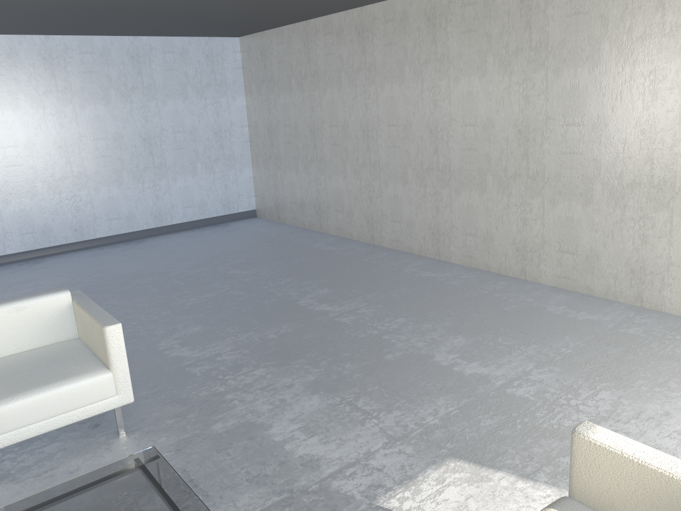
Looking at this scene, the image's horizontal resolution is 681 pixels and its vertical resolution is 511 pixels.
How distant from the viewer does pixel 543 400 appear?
123 inches

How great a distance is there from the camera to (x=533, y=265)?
5.00 metres

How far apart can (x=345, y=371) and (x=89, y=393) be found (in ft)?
4.75

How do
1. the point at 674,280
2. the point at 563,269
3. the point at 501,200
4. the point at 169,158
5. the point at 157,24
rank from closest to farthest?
the point at 674,280 → the point at 563,269 → the point at 501,200 → the point at 157,24 → the point at 169,158

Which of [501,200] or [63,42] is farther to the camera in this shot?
[63,42]

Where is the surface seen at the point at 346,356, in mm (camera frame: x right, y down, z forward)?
(36, 654, 3801)

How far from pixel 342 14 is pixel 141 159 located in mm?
3144

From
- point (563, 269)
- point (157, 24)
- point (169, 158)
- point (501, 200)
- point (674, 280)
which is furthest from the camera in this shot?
point (169, 158)

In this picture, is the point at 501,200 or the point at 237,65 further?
the point at 237,65

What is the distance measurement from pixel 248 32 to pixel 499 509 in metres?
6.75

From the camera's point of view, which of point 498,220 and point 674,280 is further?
point 498,220

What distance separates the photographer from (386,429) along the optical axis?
295 centimetres

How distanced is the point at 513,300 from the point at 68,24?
16.8 ft

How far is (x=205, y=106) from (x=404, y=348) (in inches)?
209

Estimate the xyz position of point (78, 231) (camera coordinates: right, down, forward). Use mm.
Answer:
(-3200, -297, 7211)

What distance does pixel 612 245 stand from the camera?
441cm

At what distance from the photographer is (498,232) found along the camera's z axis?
5226mm

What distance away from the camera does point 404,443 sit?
2820 mm

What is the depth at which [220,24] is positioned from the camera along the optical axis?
6.71 m

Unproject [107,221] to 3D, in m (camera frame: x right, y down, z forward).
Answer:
(-2.93, -0.42, 7.40)

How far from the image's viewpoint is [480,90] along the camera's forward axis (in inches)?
200

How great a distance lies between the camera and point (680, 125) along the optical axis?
3.87 m

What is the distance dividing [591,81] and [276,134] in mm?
4440
